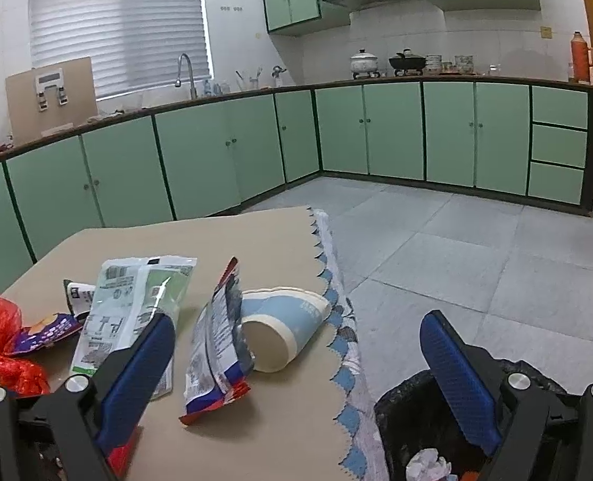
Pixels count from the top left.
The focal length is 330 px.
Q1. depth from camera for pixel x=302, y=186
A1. Somewhere near 8.4 feet.

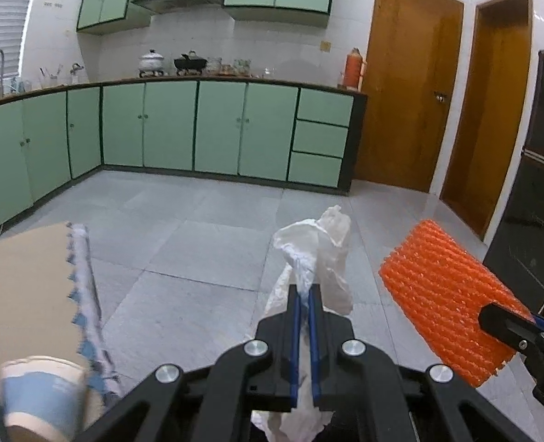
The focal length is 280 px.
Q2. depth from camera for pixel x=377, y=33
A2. Somewhere near 6.5 feet.

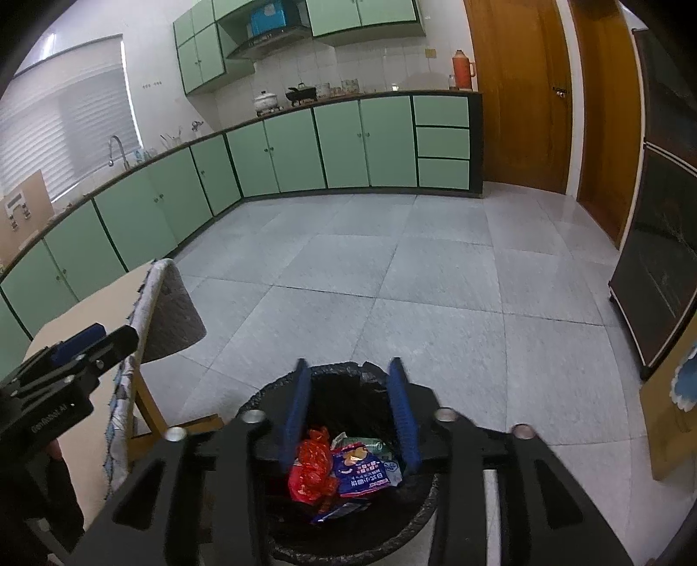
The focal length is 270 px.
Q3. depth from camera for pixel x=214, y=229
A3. Somewhere near 6.6 feet.

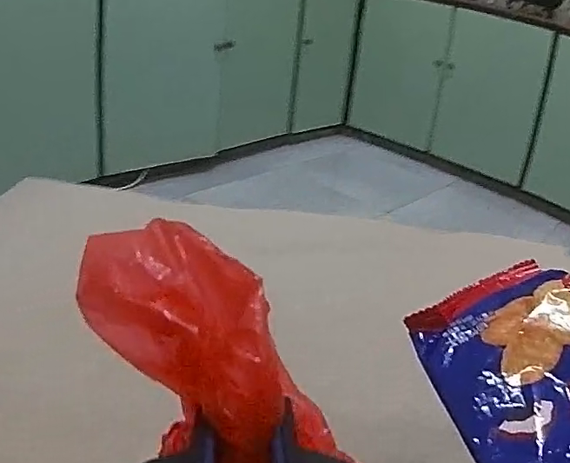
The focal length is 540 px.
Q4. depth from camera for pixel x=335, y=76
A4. Somewhere near 8.1 feet.

